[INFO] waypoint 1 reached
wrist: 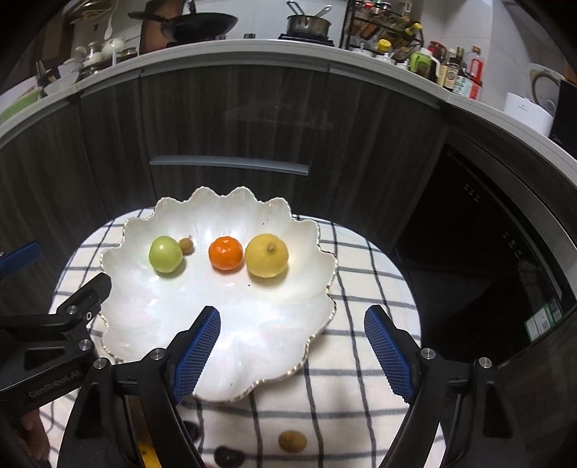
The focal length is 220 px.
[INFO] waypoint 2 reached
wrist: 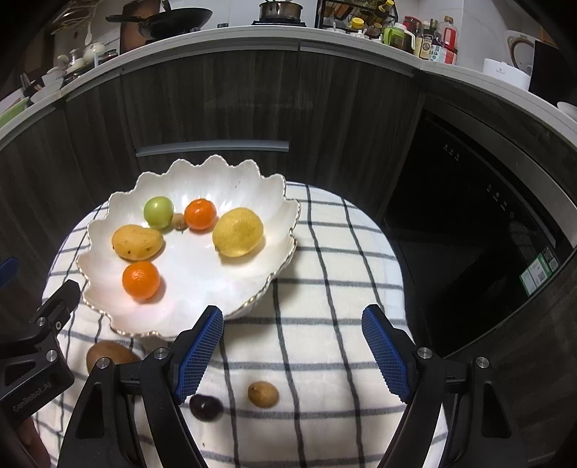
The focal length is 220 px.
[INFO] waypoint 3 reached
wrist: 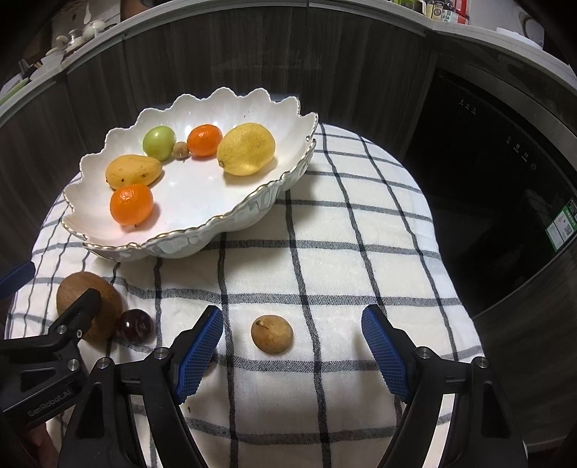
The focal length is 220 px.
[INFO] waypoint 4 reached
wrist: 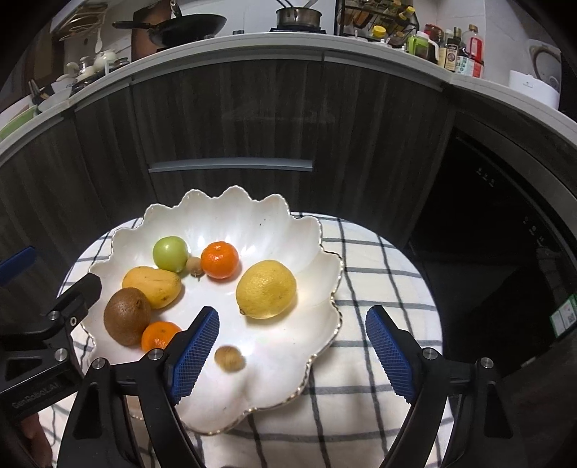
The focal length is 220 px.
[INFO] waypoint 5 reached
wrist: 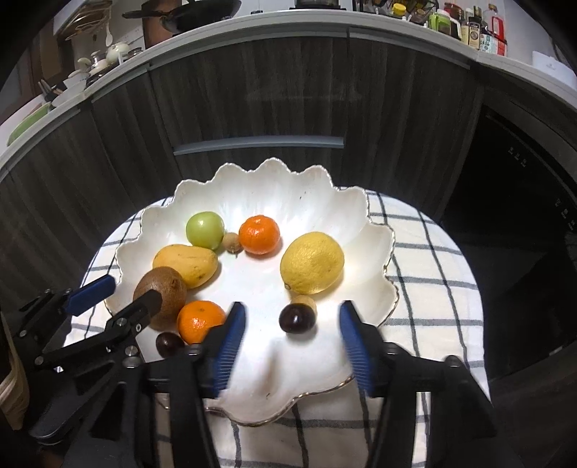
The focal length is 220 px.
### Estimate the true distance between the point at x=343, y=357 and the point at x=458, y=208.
The distance is about 70.8cm.

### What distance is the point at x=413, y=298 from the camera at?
21.6cm or so.

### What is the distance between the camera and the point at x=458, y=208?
I'd say 58.2cm.

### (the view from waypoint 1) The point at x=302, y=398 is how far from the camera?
I'd estimate 19.6cm.

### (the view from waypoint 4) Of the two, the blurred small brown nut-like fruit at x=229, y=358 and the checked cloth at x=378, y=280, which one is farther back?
It's the checked cloth.

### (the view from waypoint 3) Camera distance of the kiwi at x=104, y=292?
Roughly 12.0cm from the viewpoint.

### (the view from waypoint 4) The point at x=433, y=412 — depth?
4.1cm from the camera.

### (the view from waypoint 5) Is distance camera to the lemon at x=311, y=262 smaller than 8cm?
no

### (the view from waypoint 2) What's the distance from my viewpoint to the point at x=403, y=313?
Depth: 24.3cm.

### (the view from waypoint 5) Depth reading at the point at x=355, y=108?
About 50.8cm from the camera.

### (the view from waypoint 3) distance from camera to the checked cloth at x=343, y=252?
I'd estimate 19.0cm.

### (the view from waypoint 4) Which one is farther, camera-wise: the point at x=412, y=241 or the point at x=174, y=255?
I think the point at x=412, y=241.

